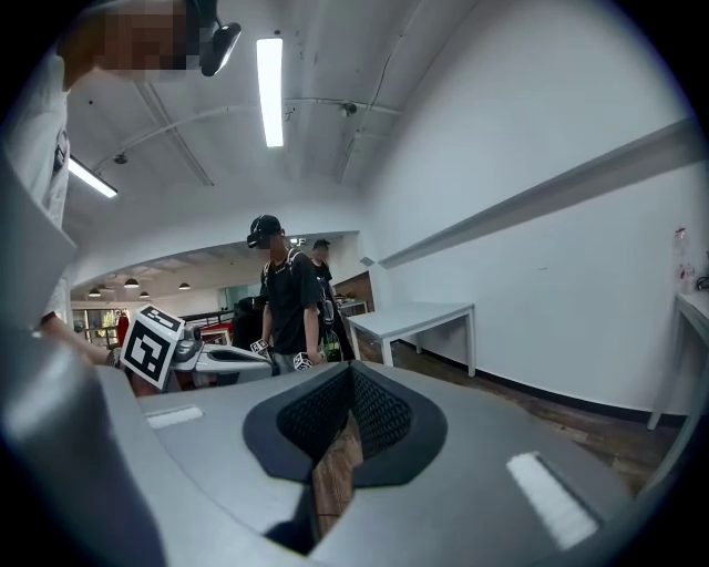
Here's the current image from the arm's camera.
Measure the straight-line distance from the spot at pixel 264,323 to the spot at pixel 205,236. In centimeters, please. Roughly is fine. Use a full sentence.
A string stretched from the spot at pixel 264,323 to the spot at pixel 205,236 would measure 253 centimeters.
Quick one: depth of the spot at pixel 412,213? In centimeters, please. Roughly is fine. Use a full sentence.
The distance from the camera to the spot at pixel 412,213 is 186 centimeters.
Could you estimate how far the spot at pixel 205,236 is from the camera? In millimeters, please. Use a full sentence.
The range from the camera to the spot at pixel 205,236 is 2322 millimeters.
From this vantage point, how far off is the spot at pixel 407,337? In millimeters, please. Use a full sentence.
Relative to the camera, the spot at pixel 407,337 sits at a depth of 2668 millimeters.
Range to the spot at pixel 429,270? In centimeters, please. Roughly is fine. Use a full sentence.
Measured from the camera, the spot at pixel 429,270 is 198 centimeters away.
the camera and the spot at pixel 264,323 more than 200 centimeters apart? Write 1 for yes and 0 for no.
0
